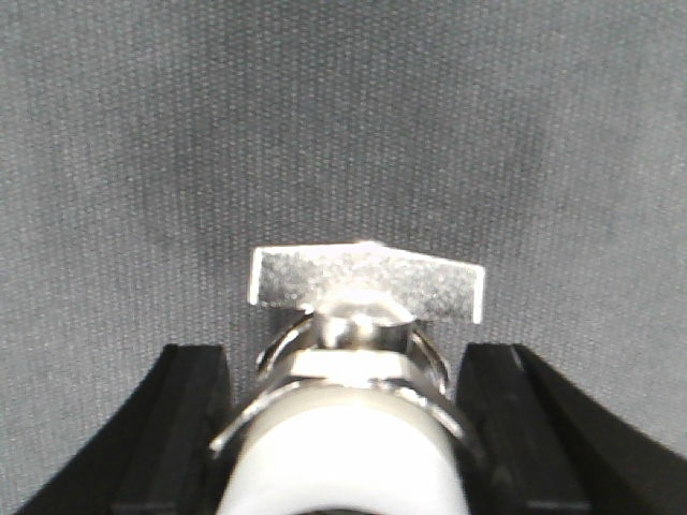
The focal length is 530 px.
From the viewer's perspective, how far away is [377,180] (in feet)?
0.539

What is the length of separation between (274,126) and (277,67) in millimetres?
17

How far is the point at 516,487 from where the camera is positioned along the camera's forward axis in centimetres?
7.2

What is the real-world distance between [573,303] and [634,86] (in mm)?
70

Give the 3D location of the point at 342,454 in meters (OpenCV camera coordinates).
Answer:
(0.000, 0.031, 0.077)

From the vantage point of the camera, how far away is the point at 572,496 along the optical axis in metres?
0.072

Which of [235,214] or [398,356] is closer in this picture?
[398,356]

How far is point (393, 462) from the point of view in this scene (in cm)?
7.7

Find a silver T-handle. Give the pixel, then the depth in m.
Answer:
(365, 279), 0.113 m

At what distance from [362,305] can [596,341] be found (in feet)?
0.360

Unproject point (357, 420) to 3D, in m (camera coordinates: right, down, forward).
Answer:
(0.002, 0.028, 0.083)

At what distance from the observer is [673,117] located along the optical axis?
0.530ft

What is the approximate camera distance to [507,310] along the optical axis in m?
0.177

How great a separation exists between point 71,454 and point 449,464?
155mm

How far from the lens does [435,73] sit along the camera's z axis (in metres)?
0.156

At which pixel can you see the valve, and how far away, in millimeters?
(344,452), 78 millimeters

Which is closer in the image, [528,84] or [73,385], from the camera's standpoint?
[528,84]

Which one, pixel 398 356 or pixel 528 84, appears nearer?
pixel 398 356

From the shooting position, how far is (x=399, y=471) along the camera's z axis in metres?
0.076
